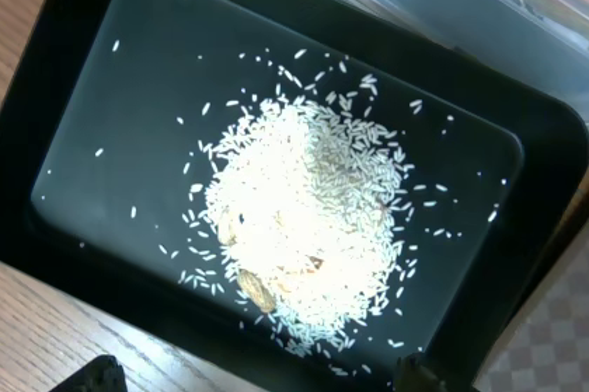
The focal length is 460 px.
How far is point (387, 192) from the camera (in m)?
0.26
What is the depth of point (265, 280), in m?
0.26
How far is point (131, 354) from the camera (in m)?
0.28
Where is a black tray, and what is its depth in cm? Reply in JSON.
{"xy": [98, 97], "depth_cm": 26.2}
